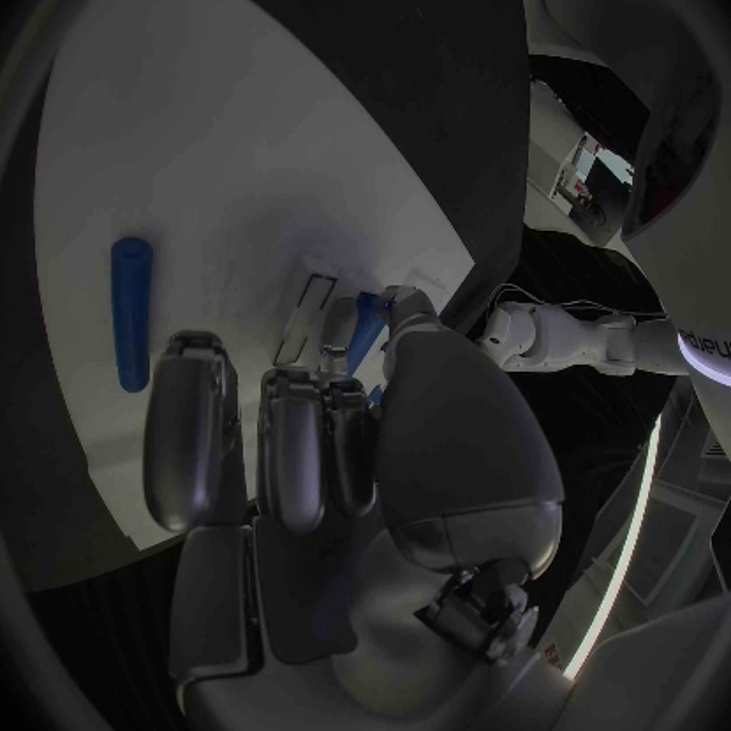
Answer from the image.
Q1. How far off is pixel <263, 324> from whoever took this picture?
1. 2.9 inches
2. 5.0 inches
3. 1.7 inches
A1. 2

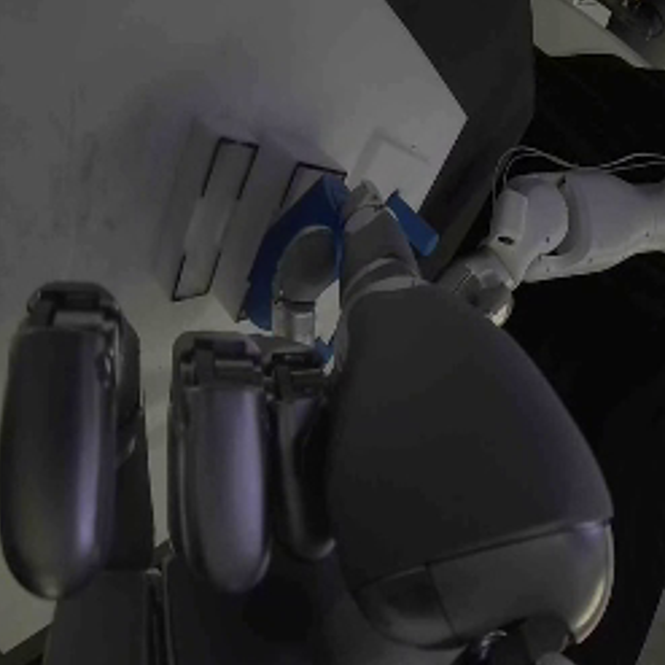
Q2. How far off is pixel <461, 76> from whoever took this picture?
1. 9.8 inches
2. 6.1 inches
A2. 1

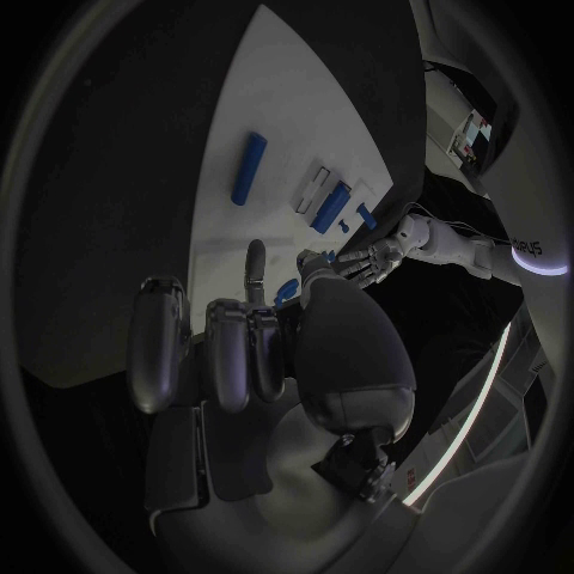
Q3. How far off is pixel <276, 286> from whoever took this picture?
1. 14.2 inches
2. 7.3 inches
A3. 1

